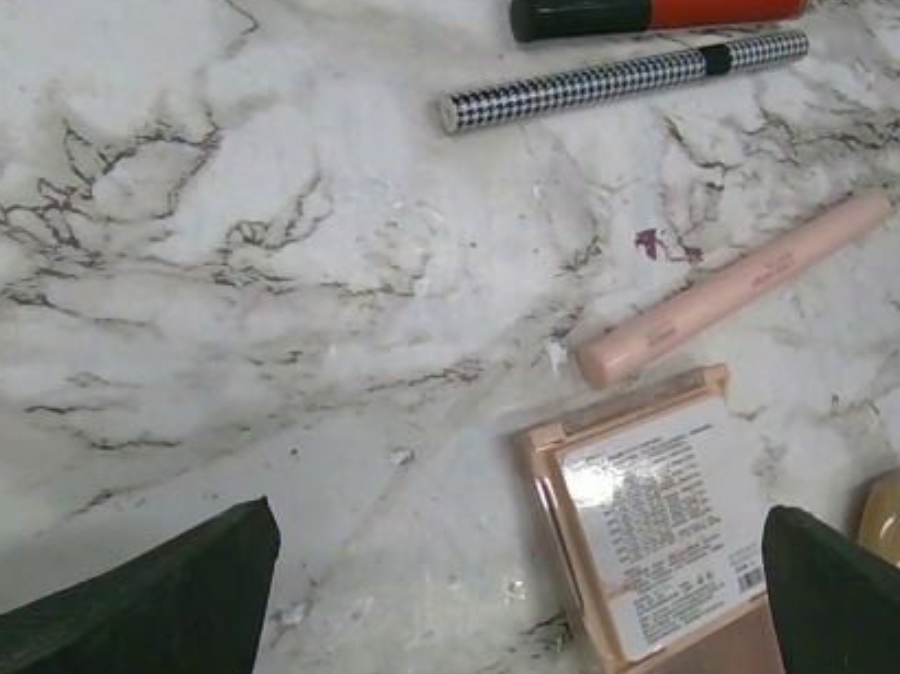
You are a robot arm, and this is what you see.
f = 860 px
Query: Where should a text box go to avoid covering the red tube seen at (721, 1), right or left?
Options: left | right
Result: left
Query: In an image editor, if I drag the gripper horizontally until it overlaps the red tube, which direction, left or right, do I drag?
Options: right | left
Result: right
